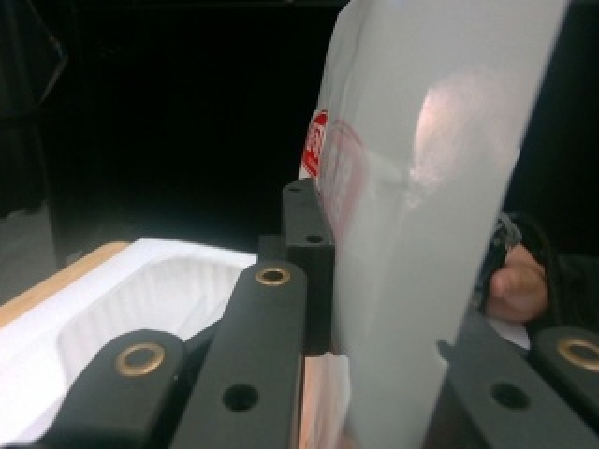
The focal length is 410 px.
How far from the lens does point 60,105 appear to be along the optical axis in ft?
4.095

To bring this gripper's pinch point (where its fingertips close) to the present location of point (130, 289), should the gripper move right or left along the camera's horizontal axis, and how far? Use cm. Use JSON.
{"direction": "left", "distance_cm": 14.3}

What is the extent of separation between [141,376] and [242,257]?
1.662 feet

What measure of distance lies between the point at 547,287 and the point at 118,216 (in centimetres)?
133.6

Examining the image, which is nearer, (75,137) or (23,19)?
(75,137)

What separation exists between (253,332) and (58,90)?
1.448 meters

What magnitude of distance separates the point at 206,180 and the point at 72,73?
0.512 metres

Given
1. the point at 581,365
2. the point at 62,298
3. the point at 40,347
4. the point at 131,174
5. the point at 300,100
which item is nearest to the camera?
the point at 581,365

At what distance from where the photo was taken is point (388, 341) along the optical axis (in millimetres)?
60

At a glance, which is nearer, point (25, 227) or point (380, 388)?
point (380, 388)

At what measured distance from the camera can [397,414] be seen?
61 mm

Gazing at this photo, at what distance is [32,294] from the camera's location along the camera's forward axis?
1.569ft

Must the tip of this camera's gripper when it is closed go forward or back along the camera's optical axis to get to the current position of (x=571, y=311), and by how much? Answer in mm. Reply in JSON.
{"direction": "forward", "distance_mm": 281}

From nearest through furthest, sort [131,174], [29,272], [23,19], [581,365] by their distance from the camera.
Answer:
[581,365]
[131,174]
[29,272]
[23,19]

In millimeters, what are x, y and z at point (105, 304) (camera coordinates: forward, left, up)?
(297, 143, -59)

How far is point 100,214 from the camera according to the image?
1.361 m

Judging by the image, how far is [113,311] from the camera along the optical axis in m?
0.303

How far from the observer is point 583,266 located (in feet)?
1.299

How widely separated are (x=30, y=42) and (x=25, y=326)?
2237mm

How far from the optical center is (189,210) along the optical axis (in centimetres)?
135.2

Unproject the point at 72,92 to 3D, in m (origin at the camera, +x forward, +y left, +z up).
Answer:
(1.237, 0.704, 0.408)

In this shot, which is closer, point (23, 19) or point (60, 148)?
point (60, 148)

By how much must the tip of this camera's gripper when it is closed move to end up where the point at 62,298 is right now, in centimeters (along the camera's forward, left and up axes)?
(34.8, 28.0, -8.3)

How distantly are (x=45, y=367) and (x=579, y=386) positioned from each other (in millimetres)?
415

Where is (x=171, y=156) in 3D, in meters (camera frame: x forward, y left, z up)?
(1.303, 0.414, 0.220)

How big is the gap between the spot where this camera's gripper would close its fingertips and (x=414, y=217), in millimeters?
55

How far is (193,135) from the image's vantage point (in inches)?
49.90
